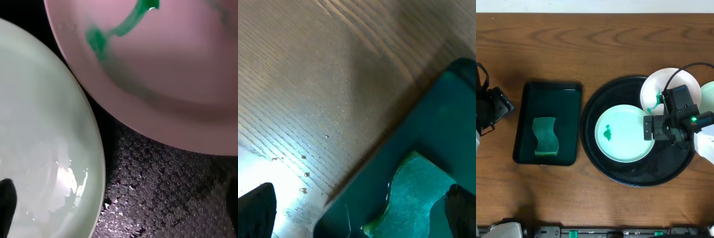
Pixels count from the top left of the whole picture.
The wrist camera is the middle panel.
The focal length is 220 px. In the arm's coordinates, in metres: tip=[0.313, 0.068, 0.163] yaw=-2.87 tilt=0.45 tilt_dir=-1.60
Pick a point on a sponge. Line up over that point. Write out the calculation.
Sponge: at (416, 192)
Where the gripper would land: (340, 142)
Error right in the picture ≈ 0.088 m
Error up in the picture ≈ -0.056 m
Picture right, in the arm's axes = (cos(yaw), sin(yaw)) = (cos(-2.87), sin(-2.87)) = (-0.963, -0.268)
Picture up, in the arm's axes = (-sin(yaw), cos(yaw)) = (0.268, -0.963)
Move = error right × picture right + error up × picture up = 0.088 × (-0.963, -0.268) + (-0.056) × (0.268, -0.963) = (-0.100, 0.030) m
New position = tip + move = (0.313, 0.068) + (-0.100, 0.030) = (0.213, 0.098) m
Length of the move = √((-0.100)² + 0.030²) = 0.104 m
Lined up to begin with (within 0.02 m)? 0.104 ≥ 0.02, so no
